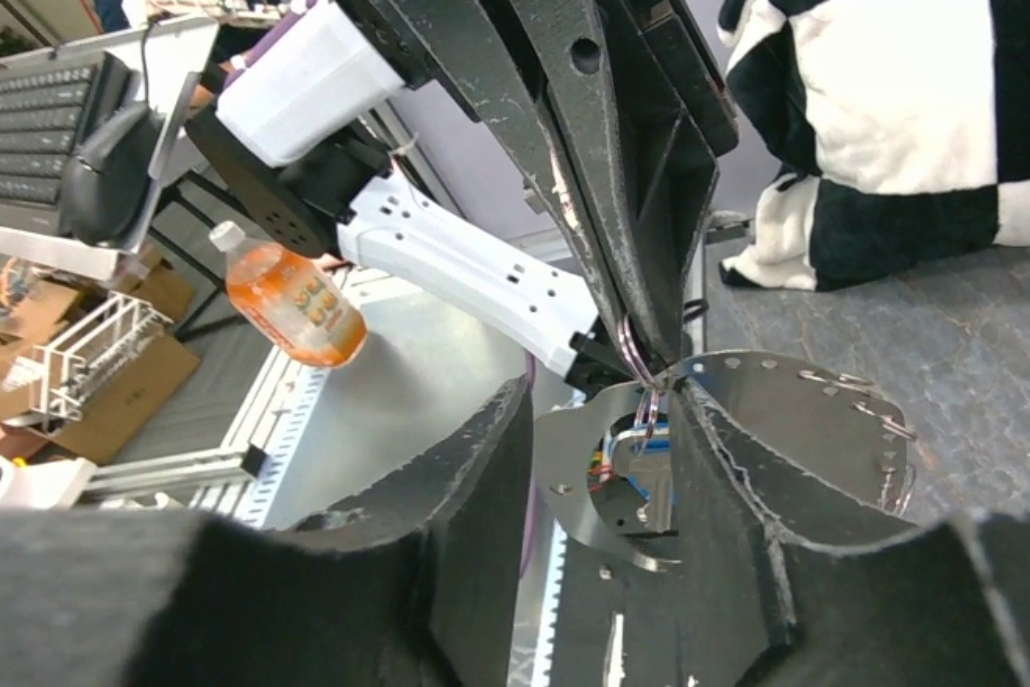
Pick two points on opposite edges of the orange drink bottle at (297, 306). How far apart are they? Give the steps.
Physical span: about 20.3 cm
Endpoints: (212, 230), (353, 356)
Apparent span = sqrt((353 - 212)^2 + (356 - 230)^2) = 189 px
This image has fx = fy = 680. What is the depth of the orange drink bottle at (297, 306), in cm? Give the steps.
Depth = focal length * physical span / apparent span = 680 * 20.3 / 189 = 73.0 cm
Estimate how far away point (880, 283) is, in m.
0.610
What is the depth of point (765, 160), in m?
0.736
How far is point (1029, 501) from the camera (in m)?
0.445
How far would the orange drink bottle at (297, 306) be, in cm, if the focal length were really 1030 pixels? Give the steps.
Depth = focal length * physical span / apparent span = 1030 * 20.3 / 189 = 110.6 cm
